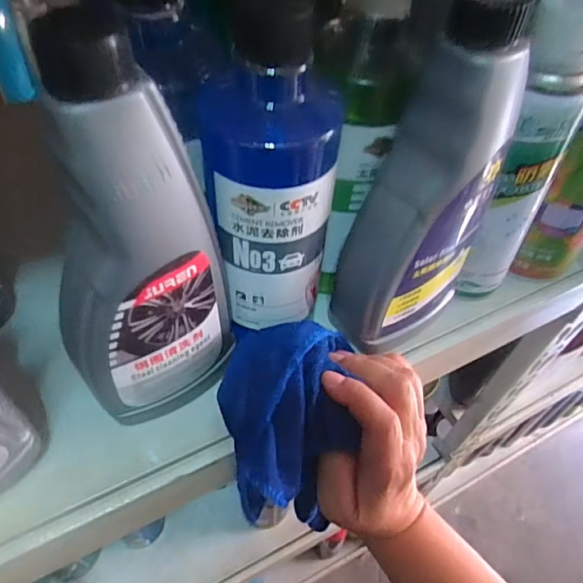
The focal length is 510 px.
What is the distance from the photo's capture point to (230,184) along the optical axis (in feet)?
0.760

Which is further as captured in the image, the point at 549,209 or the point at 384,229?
the point at 549,209

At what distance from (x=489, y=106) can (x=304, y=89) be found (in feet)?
0.264

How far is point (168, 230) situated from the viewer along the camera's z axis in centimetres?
21.3

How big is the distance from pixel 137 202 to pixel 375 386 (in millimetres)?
162

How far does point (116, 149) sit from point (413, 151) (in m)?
0.139

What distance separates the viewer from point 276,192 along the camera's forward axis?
231 mm

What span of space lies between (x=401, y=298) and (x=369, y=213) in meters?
0.055

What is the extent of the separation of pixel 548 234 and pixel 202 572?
1.869 ft

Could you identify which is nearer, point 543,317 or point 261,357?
point 261,357

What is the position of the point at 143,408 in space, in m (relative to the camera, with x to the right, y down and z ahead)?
(-0.084, 0.067, 0.288)

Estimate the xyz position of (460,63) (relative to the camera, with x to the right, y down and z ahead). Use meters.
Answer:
(0.070, -0.095, 0.218)

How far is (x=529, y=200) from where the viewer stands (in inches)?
11.92

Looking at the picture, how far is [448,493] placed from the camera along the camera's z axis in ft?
4.053

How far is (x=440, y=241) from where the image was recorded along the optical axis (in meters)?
0.277

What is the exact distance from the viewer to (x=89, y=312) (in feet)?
0.746

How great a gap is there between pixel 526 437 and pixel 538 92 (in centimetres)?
124.0

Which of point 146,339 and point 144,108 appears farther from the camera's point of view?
point 146,339

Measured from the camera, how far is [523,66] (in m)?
0.224

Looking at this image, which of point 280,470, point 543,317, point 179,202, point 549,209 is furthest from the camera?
point 543,317

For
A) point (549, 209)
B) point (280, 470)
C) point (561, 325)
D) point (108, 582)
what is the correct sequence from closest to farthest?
1. point (280, 470)
2. point (549, 209)
3. point (561, 325)
4. point (108, 582)

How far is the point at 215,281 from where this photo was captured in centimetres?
25.9

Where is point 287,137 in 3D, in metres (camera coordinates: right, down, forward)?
(-0.002, -0.068, 0.230)
